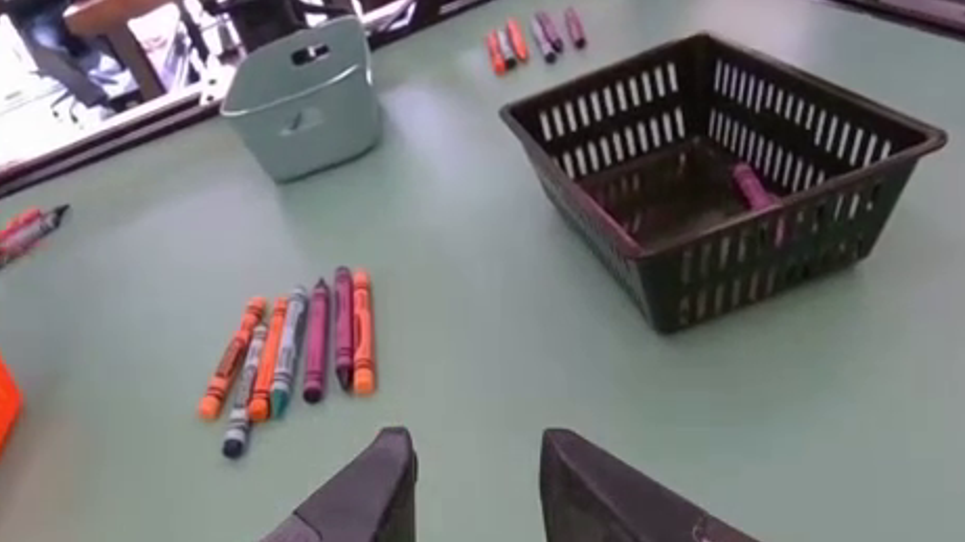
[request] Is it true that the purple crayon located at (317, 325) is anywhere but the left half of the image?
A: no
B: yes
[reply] A
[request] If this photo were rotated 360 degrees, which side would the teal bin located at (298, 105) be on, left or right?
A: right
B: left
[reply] B
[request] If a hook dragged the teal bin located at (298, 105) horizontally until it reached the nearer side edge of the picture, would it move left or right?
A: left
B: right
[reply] A
